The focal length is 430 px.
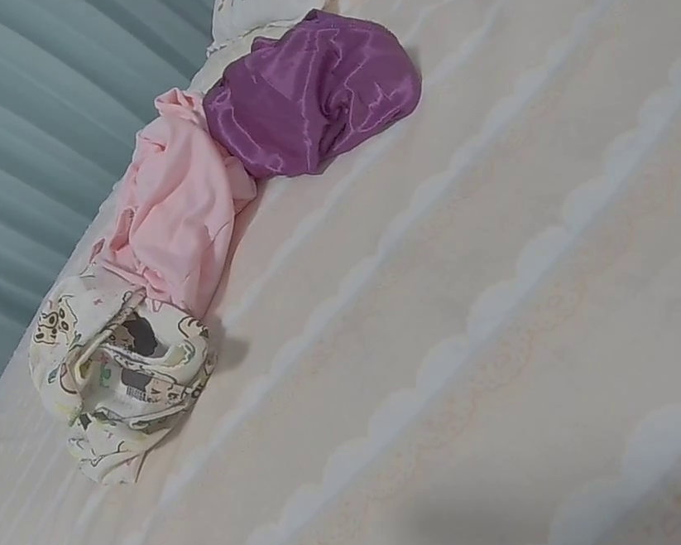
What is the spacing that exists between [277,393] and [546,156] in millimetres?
175

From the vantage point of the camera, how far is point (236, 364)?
25.6 cm

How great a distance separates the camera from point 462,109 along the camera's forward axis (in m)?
0.250

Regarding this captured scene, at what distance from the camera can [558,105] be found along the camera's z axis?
20.3cm

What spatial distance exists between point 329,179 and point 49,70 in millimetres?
1452

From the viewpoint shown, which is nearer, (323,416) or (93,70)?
(323,416)

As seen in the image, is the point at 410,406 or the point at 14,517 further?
the point at 14,517

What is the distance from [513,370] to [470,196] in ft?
0.308

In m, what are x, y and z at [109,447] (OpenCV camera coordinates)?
(-0.172, 0.124, 0.270)

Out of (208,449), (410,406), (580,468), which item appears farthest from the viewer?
(208,449)

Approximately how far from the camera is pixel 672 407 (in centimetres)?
10.5

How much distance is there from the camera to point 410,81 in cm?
28.6

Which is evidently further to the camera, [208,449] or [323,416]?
[208,449]

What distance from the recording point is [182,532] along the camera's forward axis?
0.202m

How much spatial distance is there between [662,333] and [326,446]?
0.450 ft

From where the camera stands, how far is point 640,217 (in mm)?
145

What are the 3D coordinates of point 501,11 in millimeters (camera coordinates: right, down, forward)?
(113, -186, 282)

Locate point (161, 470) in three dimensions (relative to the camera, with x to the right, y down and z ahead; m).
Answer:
(-0.120, 0.129, 0.249)

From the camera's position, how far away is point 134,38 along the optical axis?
1314 mm

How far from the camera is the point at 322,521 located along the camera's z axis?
0.155m

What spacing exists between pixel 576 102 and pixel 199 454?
10.89 inches

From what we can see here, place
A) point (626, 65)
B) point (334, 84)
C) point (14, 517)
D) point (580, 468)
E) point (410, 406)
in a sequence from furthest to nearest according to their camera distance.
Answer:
point (14, 517)
point (334, 84)
point (626, 65)
point (410, 406)
point (580, 468)

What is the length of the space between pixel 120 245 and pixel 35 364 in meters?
0.158
